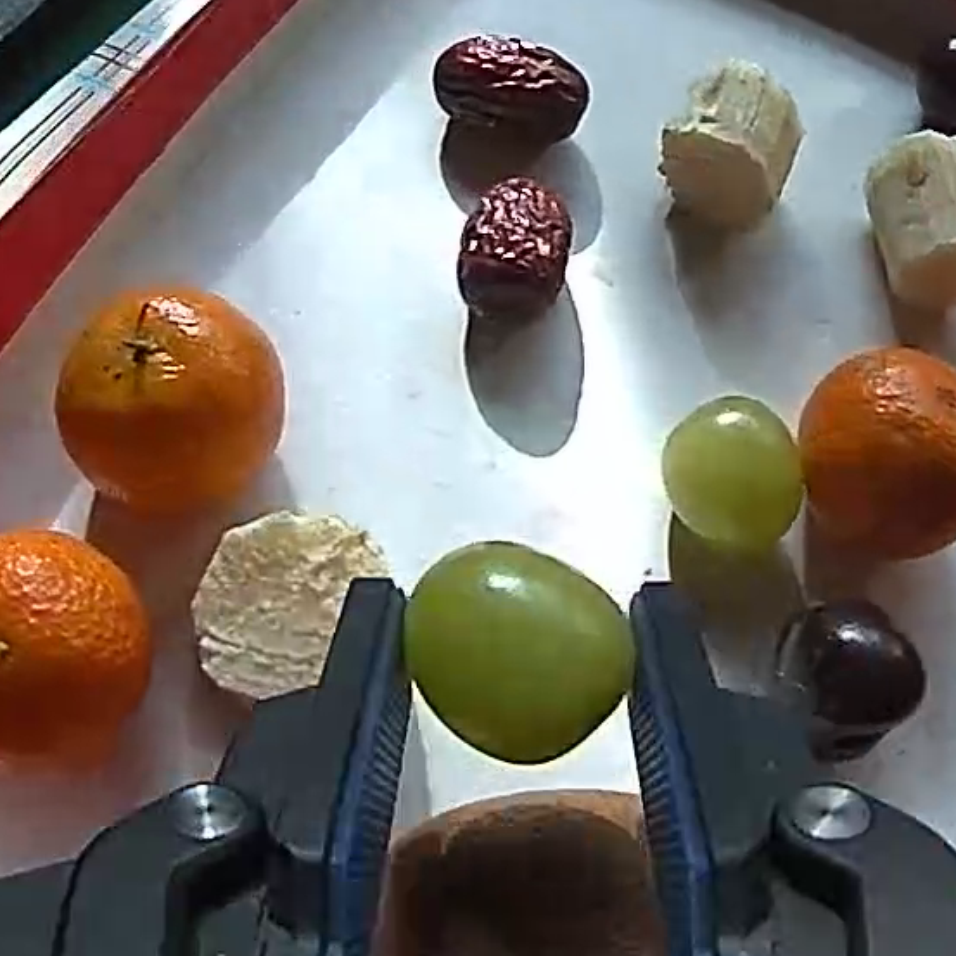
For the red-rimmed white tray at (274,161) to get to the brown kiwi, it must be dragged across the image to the right.
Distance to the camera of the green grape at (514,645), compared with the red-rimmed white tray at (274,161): closer.
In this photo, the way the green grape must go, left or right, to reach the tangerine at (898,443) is right.
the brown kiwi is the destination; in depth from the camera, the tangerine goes closer
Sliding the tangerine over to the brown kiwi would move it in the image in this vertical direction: down.
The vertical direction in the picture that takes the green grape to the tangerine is up.
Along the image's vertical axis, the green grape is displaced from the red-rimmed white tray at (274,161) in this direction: down.
